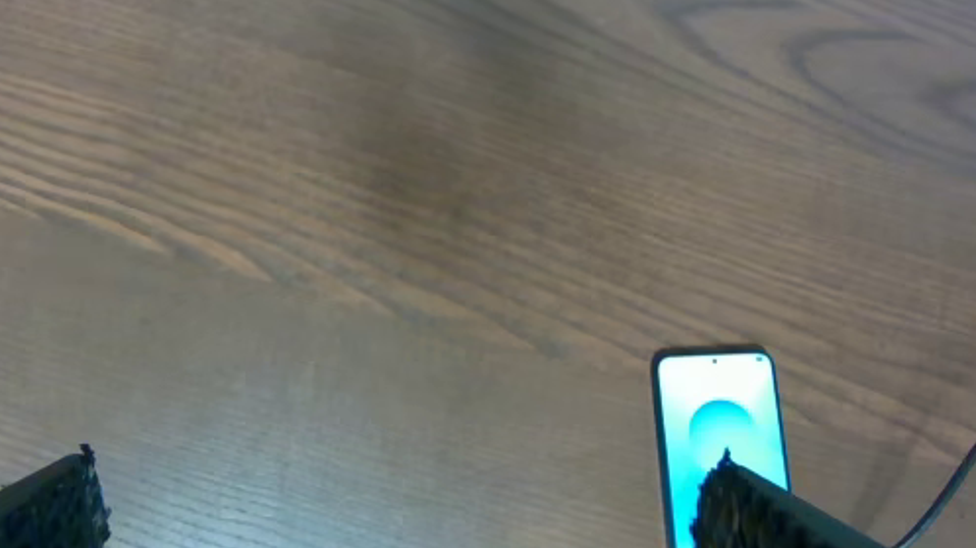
Input: Find the left/right offset of the phone at pixel [713, 383] relative to the tips of the gripper. Tell me briefly.
Output: Close to 183mm to the right.
Input: Determine the axial distance between the fingertips and the phone at pixel [713, 383]. Tell me briefly.
Output: Around 242mm forward.
